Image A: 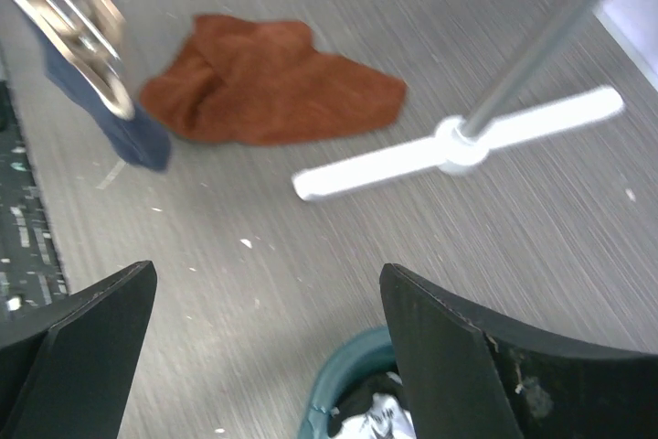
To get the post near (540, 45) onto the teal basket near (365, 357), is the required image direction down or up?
Down.

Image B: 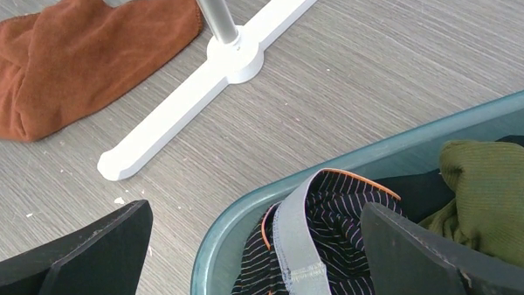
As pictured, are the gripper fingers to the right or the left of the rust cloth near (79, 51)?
Right.

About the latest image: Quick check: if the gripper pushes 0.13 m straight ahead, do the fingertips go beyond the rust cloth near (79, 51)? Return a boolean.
False

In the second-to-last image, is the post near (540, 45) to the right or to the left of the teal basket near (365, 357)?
Right.

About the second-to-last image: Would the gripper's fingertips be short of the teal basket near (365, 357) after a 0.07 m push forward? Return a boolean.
False

